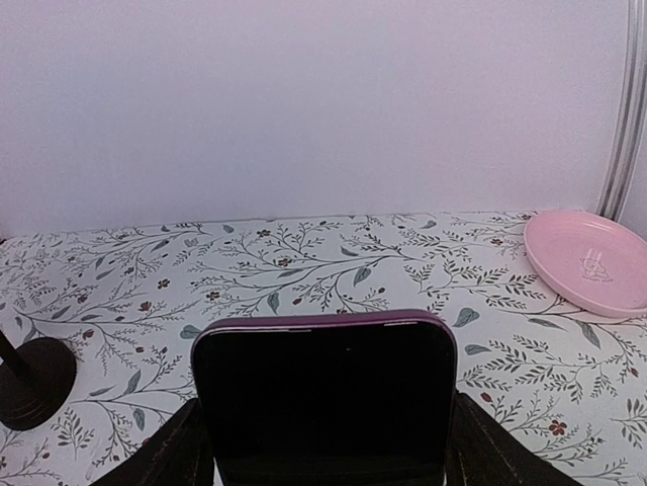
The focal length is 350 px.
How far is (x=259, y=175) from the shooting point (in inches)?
17.69

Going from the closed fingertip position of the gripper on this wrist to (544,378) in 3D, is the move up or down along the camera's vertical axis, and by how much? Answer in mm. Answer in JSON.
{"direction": "down", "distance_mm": 59}

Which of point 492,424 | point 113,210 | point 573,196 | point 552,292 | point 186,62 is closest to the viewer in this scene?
point 492,424

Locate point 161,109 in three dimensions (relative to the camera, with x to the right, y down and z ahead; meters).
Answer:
(-0.218, -0.175, 0.403)

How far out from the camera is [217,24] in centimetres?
34.5

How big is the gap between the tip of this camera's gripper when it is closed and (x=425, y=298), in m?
0.248

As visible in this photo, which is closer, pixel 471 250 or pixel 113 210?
pixel 471 250

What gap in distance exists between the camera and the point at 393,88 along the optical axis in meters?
0.378

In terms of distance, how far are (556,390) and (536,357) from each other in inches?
1.43

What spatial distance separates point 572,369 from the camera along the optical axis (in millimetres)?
226

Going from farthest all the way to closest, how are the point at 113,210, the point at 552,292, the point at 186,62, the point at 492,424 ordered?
the point at 113,210 → the point at 186,62 → the point at 552,292 → the point at 492,424

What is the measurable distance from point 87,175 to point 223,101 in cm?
26.9

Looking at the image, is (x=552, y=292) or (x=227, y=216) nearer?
(x=552, y=292)

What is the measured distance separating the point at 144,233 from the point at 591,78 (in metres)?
0.686

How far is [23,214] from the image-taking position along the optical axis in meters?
0.499

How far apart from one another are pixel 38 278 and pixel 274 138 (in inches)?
16.30

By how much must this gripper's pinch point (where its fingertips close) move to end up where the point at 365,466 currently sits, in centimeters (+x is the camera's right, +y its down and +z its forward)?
(1.0, 1.0, -1.3)

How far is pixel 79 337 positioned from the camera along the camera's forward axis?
297 mm

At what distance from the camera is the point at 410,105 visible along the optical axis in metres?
0.387

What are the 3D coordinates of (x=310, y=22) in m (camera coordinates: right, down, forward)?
(-0.016, -0.250, 0.342)

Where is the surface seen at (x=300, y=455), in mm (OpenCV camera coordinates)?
(-6, 58, 81)

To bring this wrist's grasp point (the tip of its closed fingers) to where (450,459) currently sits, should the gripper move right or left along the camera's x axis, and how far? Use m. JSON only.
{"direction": "right", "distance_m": 0.036}

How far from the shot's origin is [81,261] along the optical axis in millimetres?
425

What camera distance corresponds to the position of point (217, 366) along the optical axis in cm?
8.1

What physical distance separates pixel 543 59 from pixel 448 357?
17.26 inches

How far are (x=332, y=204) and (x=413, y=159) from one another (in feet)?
0.409
